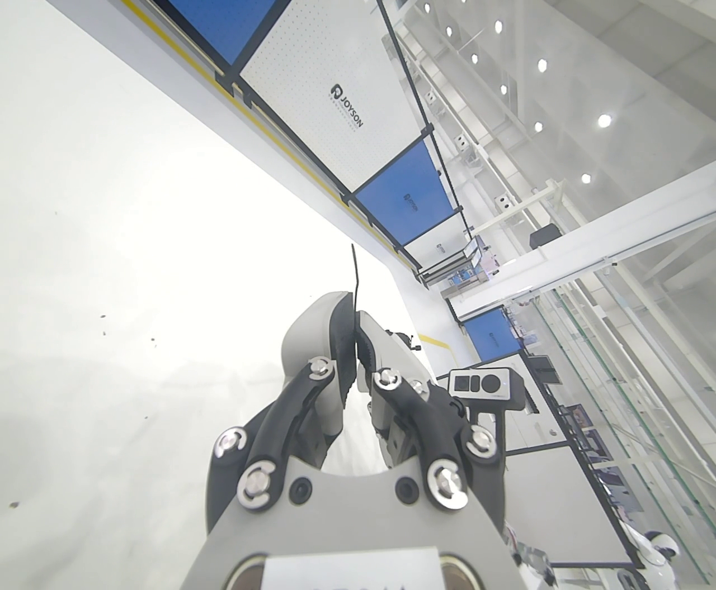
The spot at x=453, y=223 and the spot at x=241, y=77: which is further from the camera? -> The spot at x=453, y=223
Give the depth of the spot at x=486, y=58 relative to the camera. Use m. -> Approx. 4.8 m
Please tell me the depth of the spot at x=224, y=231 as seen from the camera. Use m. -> Approx. 0.3 m
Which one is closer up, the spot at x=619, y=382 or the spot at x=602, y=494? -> The spot at x=602, y=494
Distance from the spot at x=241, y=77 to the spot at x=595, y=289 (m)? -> Approx. 6.1 m
